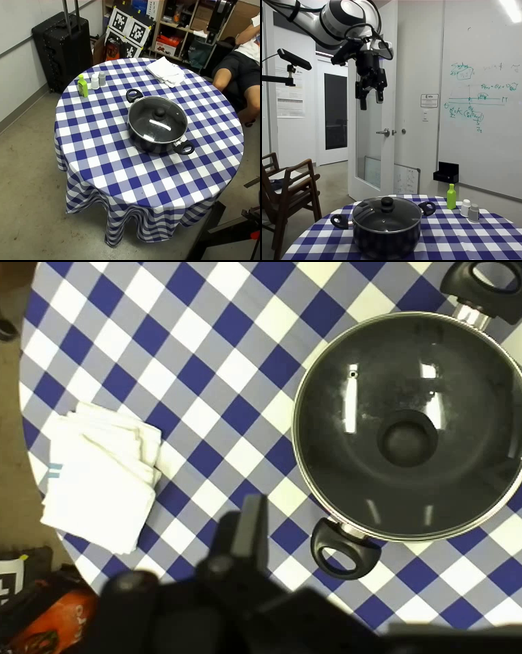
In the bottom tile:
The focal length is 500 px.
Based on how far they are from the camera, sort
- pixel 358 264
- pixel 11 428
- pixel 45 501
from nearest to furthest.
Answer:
pixel 358 264 → pixel 45 501 → pixel 11 428

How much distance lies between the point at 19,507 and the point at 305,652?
6.569 ft

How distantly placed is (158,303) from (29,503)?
4.626ft

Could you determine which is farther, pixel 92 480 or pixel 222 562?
pixel 92 480

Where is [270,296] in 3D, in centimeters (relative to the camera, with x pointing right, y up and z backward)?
(1.2, 20.3, -63.1)

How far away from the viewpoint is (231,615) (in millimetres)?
103

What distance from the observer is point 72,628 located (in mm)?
1693

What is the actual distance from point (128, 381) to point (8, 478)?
52.35 inches

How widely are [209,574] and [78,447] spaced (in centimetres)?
69.1

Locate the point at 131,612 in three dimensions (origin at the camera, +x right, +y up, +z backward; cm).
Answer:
(-2.5, -3.0, -10.1)

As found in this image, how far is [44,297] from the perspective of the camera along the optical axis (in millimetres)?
740

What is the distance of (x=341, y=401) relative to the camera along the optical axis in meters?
0.574

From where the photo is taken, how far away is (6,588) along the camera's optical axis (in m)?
1.772

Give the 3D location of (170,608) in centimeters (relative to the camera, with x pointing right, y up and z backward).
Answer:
(-1.9, -3.2, -11.0)

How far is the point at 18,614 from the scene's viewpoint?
1.671 meters

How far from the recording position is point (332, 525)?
1.992 ft

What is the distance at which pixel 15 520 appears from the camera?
1910mm

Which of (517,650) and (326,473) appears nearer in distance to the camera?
(517,650)

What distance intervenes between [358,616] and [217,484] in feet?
0.932

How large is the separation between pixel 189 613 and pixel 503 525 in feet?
1.971

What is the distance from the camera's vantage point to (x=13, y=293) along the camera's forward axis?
64.97 inches

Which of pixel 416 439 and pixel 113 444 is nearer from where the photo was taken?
pixel 416 439

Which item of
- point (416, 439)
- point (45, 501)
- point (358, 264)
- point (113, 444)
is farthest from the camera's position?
point (45, 501)
